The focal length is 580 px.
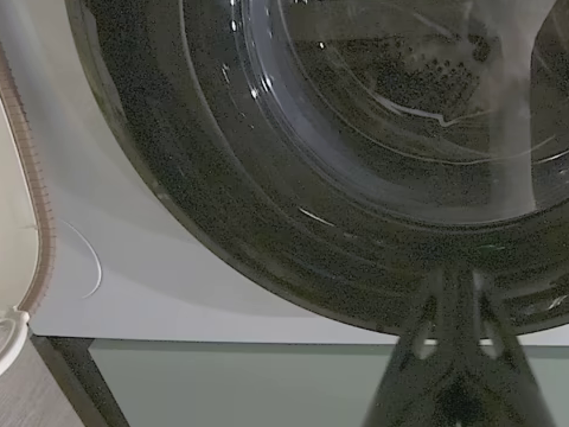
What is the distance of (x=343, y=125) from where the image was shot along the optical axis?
0.472m

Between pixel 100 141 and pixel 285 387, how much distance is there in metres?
0.329

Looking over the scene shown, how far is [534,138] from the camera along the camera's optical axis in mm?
427

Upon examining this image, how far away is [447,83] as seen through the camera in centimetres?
43.6

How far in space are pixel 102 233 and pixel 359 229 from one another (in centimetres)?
25.7

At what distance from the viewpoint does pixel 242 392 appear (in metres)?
0.707

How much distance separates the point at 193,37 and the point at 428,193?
0.663 ft

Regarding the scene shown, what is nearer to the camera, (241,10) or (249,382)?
(241,10)

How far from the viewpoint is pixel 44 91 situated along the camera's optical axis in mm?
520

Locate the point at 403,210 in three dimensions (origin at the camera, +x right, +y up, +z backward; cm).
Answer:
(9.1, 0.1, -45.7)

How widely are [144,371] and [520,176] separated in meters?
0.493

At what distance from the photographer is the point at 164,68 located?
0.434 m

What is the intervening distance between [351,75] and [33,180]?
0.256 m

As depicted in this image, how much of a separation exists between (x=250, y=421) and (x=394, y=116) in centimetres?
44.8

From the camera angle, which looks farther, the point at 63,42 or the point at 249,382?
the point at 249,382

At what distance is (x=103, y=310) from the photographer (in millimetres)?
676

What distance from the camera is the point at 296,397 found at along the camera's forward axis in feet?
2.256

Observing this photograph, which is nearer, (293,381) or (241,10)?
(241,10)

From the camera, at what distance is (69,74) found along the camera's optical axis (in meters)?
0.502

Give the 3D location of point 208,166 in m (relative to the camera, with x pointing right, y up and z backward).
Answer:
(-0.054, 0.034, -0.465)

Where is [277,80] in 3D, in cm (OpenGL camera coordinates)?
(-0.5, 10.1, -45.9)
